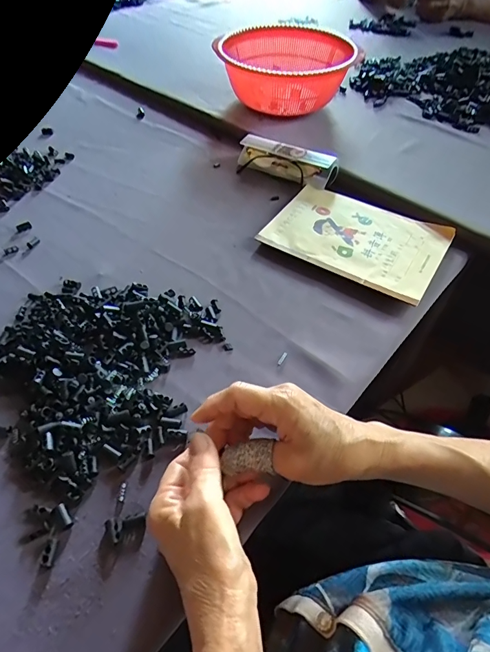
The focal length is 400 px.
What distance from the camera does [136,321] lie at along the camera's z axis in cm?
41.1

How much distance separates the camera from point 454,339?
1.999 ft

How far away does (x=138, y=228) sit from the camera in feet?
1.76

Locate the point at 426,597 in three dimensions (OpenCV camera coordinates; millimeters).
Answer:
(116, 174, 255)

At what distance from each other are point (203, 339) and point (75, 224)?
0.27 meters

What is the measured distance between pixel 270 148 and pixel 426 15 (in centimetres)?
90.1

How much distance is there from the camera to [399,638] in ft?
0.81

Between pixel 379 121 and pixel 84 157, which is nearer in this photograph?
pixel 84 157

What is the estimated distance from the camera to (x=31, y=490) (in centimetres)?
32.3

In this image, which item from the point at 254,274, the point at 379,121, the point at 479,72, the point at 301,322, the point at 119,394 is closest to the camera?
the point at 119,394

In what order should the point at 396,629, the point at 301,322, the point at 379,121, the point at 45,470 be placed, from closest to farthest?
the point at 396,629, the point at 45,470, the point at 301,322, the point at 379,121

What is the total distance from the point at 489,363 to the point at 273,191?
1.417ft

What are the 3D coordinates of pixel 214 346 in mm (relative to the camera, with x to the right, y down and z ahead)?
(-32, 22, 413)

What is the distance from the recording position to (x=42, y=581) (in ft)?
0.93

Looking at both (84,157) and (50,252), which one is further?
(84,157)

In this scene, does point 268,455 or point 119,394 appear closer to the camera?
point 268,455

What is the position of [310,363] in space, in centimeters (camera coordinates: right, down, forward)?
(6.6, 3.7, 40.1)

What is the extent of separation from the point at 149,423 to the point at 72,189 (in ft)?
1.36

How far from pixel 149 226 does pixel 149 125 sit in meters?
0.30

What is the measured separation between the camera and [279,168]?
610mm

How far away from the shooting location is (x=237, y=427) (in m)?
0.33

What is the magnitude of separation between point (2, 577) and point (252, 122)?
0.71 metres

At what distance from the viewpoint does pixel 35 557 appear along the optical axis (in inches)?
11.51
